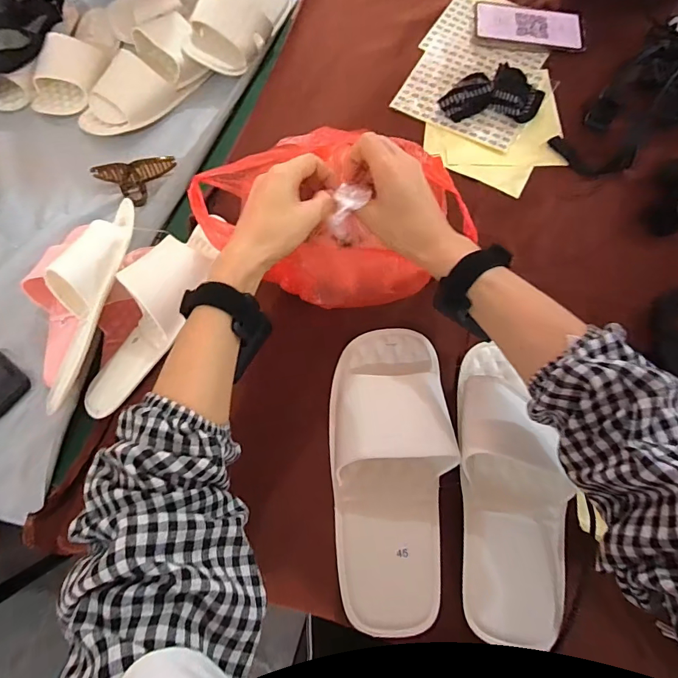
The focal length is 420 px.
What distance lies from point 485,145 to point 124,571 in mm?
587

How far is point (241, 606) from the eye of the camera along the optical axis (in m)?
0.248

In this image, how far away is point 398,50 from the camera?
63.2 cm

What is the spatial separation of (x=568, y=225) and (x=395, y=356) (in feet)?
0.919

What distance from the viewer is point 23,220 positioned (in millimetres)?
636

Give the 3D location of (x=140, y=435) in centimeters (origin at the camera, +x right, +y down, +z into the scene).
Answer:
(-12.9, 6.2, 27.5)

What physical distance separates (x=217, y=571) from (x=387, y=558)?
186mm

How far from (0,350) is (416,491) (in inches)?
22.33

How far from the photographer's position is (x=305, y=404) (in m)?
0.480

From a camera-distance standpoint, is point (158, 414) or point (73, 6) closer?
point (158, 414)

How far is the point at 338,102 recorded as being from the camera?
0.593 m

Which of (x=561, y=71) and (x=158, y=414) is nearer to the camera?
(x=158, y=414)

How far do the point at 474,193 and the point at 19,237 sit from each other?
0.661m

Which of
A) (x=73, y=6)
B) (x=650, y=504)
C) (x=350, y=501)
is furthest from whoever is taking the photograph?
(x=73, y=6)

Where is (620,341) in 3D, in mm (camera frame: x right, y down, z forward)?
(191, 1, 288)

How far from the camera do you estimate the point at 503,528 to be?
39.2 cm

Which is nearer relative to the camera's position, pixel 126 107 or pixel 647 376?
pixel 647 376

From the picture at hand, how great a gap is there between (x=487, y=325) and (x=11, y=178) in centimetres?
72.5

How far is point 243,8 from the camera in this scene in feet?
2.329

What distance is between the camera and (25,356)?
1.874 feet

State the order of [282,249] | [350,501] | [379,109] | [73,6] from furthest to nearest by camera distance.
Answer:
1. [73,6]
2. [379,109]
3. [350,501]
4. [282,249]

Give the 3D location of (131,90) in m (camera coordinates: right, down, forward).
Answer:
(-0.330, -0.396, 0.678)

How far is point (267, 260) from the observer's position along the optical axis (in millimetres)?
348
